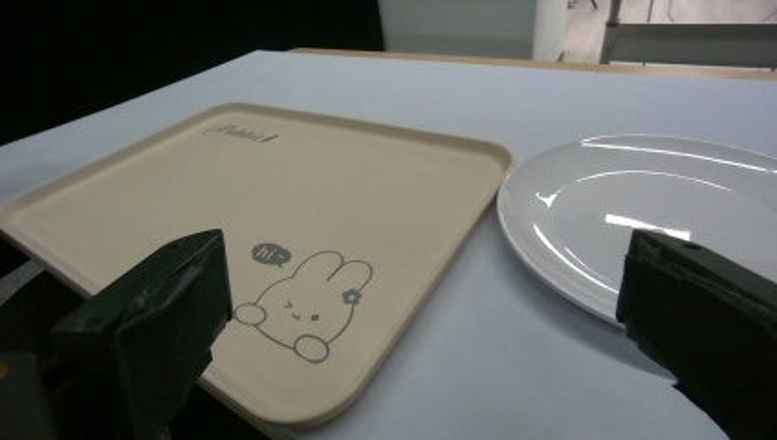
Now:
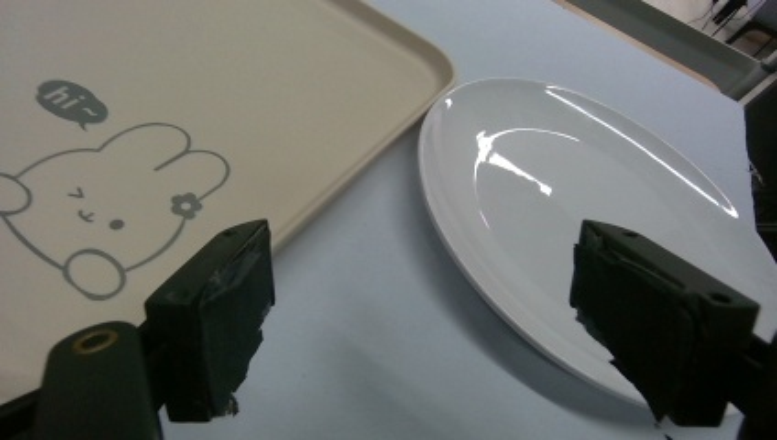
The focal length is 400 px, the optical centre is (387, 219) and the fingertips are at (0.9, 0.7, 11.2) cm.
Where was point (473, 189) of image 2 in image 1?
[554, 235]
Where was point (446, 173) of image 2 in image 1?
[525, 229]
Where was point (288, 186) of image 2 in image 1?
[413, 268]
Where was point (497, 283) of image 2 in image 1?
[592, 296]
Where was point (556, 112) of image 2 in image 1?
[610, 157]
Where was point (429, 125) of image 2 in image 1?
[502, 200]
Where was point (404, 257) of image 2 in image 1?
[511, 297]
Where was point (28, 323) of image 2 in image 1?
[283, 382]
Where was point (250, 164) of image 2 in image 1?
[384, 261]
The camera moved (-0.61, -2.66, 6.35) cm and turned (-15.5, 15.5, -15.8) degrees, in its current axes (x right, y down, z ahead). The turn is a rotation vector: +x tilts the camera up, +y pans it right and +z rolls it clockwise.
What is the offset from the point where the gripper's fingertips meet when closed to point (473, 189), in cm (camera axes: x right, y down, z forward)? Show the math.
Match in image 1: (554, 235)
Lens distortion: small
Without the rotation = (554, 235) rotated by (15.5, -15.5, 15.8) degrees = (444, 157)
Disparity in y = 157 - 189 = -32 px
Pixels from centre = 157 - 219 = -62 px
Depth = (focal length × move down - pixels from centre × move ahead) / disparity = (400 × (-2.66) - (-62) × 6.35) / (-32) = (-1064 - (-393.7)) / (-32) = -670.3 / (-32) = 20.9 cm
Right of the camera = (x - centre x) × depth / focal length = (473 - 387) × 20.9 / 400 = 4.5 cm
Down from the camera = (y - centre y) × depth / focal length = (189 - 219) × 20.9 / 400 = -1.6 cm
From the fingertips = (right, down, depth) - fingertips = (4.5, -1.6, 20.9) - (0.9, 0.7, 11.2) = (3.6, -2.3, 9.7) cm
Is that point where the fingertips would close? no
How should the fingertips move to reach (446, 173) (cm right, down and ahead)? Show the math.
Match in image 1: (525, 229)
Lens distortion: small
Without the rotation = (525, 229) rotated by (15.5, -15.5, 15.8) degrees = (421, 144)
Disparity in y = 144 - 173 = -29 px
Pixels from centre = 144 - 219 = -75 px
Depth = (focal length × move down - pixels from centre × move ahead) / disparity = (400 × (-2.66) - (-75) × 6.35) / (-29) = (-1064 - (-476.25)) / (-29) = -587.75 / (-29) = 20.3 cm
Right of the camera = (x - centre x) × depth / focal length = (446 - 387) × 20.3 / 400 = 3.0 cm
Down from the camera = (y - centre y) × depth / focal length = (173 - 219) × 20.3 / 400 = -2.3 cm
From the fingertips = (right, down, depth) - fingertips = (3.0, -2.3, 20.3) - (0.9, 0.7, 11.2) = (2.1, -3.0, 9.1) cm
Is that point where the fingertips would close? no
